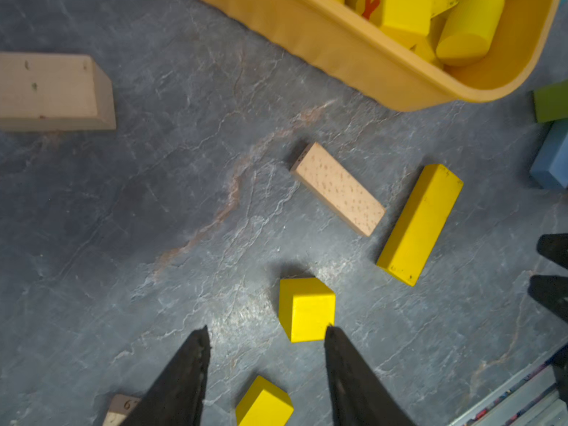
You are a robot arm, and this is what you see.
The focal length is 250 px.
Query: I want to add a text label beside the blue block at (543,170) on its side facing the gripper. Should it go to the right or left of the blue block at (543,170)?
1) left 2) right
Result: 1
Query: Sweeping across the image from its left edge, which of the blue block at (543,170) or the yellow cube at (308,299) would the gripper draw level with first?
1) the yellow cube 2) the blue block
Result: 1
